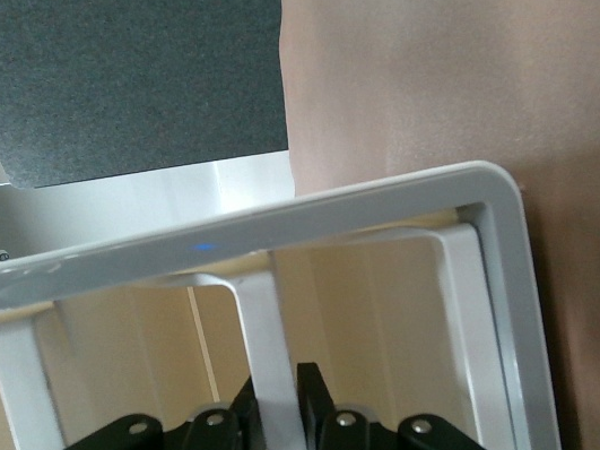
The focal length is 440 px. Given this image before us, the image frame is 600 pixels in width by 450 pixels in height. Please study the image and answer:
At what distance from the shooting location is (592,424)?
0.132 metres

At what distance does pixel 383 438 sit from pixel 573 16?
0.124 meters

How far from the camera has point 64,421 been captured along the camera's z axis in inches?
5.00

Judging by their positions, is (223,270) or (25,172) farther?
(25,172)

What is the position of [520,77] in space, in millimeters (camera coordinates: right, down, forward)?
(71, -47, 139)

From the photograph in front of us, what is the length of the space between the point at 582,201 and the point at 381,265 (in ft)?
0.222

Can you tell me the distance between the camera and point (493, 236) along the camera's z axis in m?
0.135

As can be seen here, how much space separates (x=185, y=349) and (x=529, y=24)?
17.8 centimetres

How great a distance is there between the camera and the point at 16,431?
0.121 metres

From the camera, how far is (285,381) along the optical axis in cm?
12.7

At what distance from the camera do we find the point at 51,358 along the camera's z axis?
0.126 meters

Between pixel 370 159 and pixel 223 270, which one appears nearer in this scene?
pixel 223 270

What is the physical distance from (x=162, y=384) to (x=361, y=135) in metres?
0.200

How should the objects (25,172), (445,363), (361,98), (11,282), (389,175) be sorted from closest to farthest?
(11,282), (445,363), (389,175), (361,98), (25,172)

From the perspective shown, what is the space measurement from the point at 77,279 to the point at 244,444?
65mm

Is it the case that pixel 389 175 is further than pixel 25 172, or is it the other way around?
pixel 25 172

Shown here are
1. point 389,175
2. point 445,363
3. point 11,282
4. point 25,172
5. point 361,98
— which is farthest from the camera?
point 25,172

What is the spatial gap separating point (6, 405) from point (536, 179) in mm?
171

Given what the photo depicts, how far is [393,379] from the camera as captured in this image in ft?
0.562

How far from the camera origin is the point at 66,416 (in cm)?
12.8

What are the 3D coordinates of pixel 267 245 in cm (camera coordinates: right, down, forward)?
(-0.9, 0.6, 12.1)

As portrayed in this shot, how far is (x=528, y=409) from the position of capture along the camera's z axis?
13.6cm

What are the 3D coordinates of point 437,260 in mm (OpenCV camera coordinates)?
(46, 12, 144)
